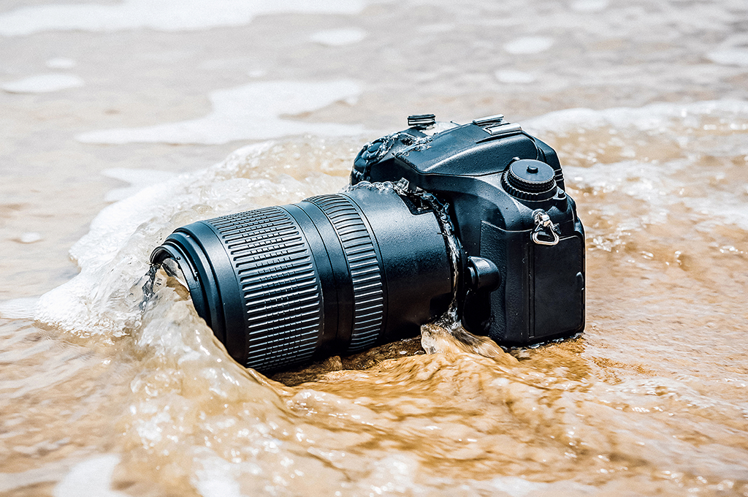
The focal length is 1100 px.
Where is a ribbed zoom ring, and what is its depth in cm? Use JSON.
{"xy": [275, 286], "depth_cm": 51.6}
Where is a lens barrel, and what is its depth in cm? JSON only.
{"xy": [314, 276], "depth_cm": 52.3}
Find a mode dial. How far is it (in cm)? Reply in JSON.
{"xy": [529, 180], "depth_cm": 53.7}
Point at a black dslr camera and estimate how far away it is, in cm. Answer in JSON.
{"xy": [396, 249], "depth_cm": 54.0}
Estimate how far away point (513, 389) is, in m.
0.523
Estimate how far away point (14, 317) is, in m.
0.607
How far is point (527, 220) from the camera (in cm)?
53.5
